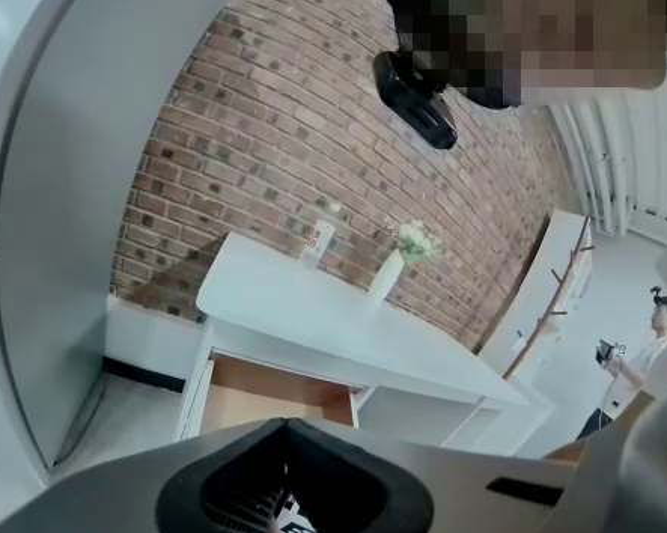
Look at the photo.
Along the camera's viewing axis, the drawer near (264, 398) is 381 mm out.
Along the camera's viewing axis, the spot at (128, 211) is 552 mm out.
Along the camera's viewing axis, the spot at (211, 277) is 253 mm out.
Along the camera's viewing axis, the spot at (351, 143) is 799 mm out.
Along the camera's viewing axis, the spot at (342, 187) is 829 mm out.
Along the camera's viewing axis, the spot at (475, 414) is 653 mm out.
